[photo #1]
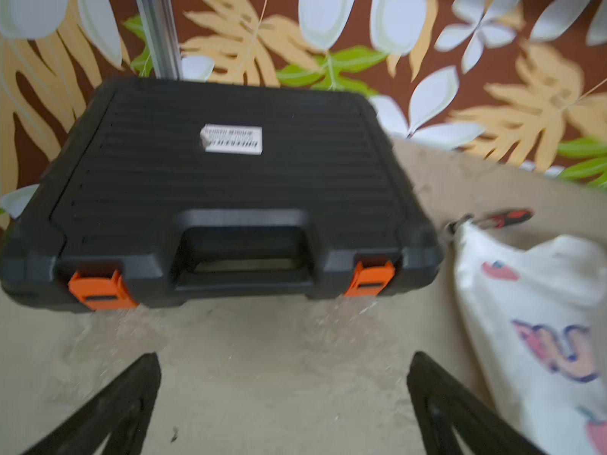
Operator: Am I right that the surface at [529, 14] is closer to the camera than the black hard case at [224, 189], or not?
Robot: no
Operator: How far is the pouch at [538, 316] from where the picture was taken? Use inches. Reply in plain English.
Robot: The distance between the camera and the pouch at [538, 316] comes out to 10.4 inches.
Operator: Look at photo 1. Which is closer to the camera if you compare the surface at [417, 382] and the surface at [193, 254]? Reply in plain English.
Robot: Of the surface at [417, 382] and the surface at [193, 254], the lower depth value goes to the surface at [417, 382].
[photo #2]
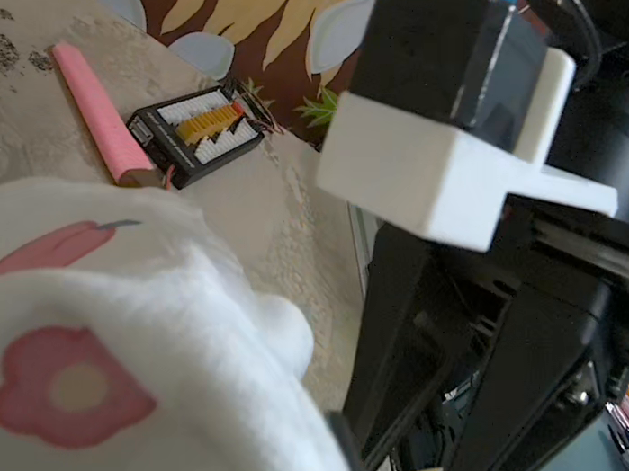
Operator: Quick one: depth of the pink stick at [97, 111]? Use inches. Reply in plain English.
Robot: The pink stick at [97, 111] sits 17.5 inches from the camera.
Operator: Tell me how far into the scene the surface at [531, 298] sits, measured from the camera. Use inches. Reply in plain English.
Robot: The photo places the surface at [531, 298] at a depth of 6.7 inches.
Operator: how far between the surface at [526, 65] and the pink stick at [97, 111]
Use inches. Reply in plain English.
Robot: The real-world distance between the surface at [526, 65] and the pink stick at [97, 111] is approximately 15.4 inches.
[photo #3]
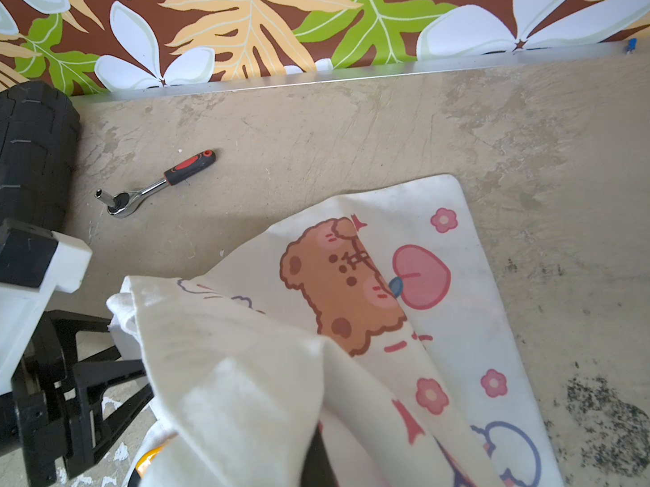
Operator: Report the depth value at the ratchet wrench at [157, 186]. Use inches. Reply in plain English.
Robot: The depth of the ratchet wrench at [157, 186] is 14.2 inches.
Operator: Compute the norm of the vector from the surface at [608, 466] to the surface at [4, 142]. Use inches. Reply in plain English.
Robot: Straight-line distance, the surface at [608, 466] to the surface at [4, 142]: 25.6 inches.
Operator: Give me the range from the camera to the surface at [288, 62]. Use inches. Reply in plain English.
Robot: The estimated depth of the surface at [288, 62] from the camera is 16.8 inches.
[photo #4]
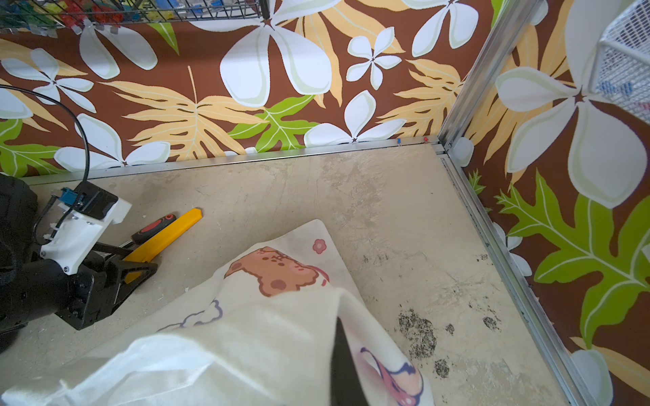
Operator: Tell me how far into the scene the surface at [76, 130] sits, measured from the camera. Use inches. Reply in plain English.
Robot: The distance between the camera and the surface at [76, 130] comes out to 16.3 inches.
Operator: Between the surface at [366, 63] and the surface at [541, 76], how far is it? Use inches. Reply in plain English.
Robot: The segment joining the surface at [541, 76] and the surface at [366, 63] has a length of 10.3 inches.
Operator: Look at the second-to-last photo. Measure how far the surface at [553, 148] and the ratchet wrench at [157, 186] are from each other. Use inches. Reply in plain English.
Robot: As the crow flies, the surface at [553, 148] to the ratchet wrench at [157, 186] is 17.1 inches.
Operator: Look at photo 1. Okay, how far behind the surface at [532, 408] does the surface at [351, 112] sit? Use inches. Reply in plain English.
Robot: The surface at [351, 112] sits deeper in the scene than the surface at [532, 408], by 5.6 inches.
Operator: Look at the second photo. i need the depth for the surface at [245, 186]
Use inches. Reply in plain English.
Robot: The distance between the lens and the surface at [245, 186] is 21.5 inches.
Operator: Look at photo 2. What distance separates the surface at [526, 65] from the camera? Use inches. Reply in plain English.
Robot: By my estimate, the surface at [526, 65] is 4.6 inches from the camera.
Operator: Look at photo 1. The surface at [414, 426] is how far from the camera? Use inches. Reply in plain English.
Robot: The distance from the camera to the surface at [414, 426] is 8.8 inches.
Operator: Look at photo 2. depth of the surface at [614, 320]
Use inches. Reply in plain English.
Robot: The scene depth at the surface at [614, 320] is 6.9 inches.
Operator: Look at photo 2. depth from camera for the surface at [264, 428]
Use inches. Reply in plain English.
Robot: The scene depth at the surface at [264, 428] is 3.4 inches.
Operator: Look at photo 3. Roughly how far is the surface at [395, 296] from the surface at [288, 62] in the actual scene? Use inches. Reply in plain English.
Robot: distance from the surface at [395, 296] to the surface at [288, 62] is roughly 13.4 inches
